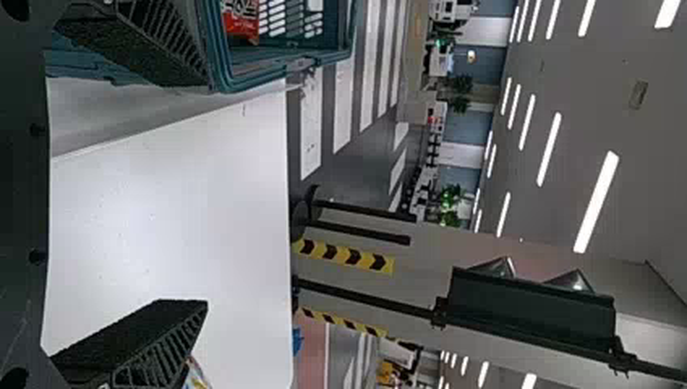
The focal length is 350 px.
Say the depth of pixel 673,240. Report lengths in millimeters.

Approximately 2514 millimeters

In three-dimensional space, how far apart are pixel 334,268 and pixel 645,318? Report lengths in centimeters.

Approximately 206.1 centimeters

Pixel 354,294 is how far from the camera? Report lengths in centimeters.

Approximately 182.9 centimeters

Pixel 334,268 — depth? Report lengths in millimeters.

Approximately 2811 millimeters

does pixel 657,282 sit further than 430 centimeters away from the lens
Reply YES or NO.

NO

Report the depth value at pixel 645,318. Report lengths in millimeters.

Approximately 2165 millimeters

